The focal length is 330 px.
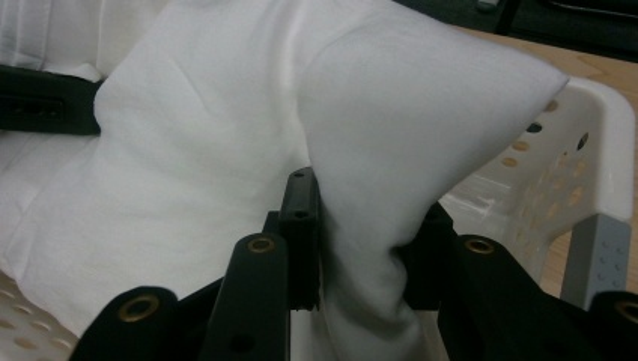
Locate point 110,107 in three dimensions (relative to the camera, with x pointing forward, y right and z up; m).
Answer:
(0.142, -0.091, 0.032)

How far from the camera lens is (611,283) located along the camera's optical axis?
0.336ft

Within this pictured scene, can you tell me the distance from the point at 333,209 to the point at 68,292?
0.12 metres

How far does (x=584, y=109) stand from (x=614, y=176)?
0.04 m

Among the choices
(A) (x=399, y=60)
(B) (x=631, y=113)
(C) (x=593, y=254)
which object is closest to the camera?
(A) (x=399, y=60)

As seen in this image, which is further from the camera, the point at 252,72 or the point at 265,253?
the point at 252,72

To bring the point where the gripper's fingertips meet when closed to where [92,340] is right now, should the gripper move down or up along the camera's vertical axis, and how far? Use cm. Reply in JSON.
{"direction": "down", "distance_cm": 1.9}

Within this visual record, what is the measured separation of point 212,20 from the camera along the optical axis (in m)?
0.14

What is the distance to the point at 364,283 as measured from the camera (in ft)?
0.27

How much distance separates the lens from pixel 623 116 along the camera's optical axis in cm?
13.4

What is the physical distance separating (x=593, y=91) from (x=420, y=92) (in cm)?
12.0

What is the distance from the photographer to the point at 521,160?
0.618ft

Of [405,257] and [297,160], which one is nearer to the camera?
[405,257]

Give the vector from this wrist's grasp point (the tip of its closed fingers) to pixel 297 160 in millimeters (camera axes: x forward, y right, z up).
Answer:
(9, -17, 14)

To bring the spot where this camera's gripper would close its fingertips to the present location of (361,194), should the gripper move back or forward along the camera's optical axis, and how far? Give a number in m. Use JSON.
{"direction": "back", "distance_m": 0.028}

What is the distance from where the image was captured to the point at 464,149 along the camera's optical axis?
0.235 ft

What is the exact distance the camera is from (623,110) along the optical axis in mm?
136

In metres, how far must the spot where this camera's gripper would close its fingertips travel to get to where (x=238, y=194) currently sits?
0.04

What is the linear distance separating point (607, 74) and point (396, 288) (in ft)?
0.94

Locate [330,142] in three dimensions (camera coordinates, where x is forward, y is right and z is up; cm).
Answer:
(9.1, 0.3, 1.1)

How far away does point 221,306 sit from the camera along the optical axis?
2.16 inches

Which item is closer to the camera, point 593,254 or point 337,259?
point 337,259

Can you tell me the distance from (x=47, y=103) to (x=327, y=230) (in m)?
0.11

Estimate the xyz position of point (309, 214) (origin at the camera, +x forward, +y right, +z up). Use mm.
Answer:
(79, -2, -8)

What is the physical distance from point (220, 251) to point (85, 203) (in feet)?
0.23

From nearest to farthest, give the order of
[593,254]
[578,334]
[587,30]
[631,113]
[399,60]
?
[578,334]
[399,60]
[593,254]
[631,113]
[587,30]

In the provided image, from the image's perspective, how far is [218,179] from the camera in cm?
13.2
